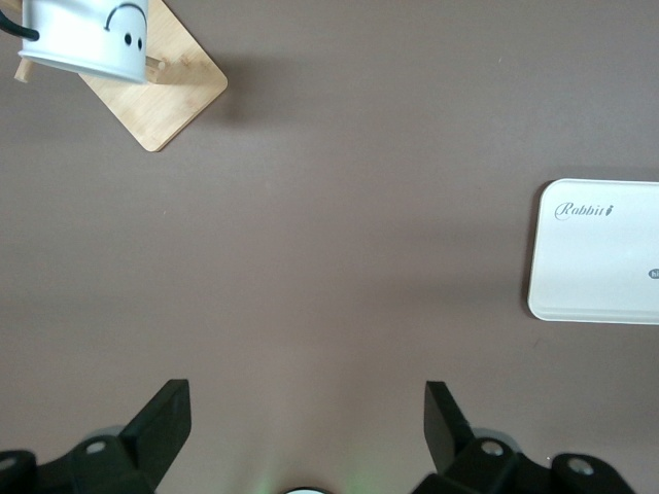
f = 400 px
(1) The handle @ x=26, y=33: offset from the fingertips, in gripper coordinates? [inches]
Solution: Left 8.3 in / up 8.2 in / forward 5.5 in.
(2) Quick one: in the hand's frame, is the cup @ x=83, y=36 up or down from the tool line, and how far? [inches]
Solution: Up 8.4 in.
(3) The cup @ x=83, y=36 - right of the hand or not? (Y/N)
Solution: N.
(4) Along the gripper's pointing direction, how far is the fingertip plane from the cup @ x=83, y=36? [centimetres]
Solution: 15.5 cm.
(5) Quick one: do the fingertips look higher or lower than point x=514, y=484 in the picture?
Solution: Higher.
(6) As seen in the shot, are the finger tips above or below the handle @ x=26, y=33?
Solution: Below.
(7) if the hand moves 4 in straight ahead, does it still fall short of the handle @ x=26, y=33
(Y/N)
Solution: Y.
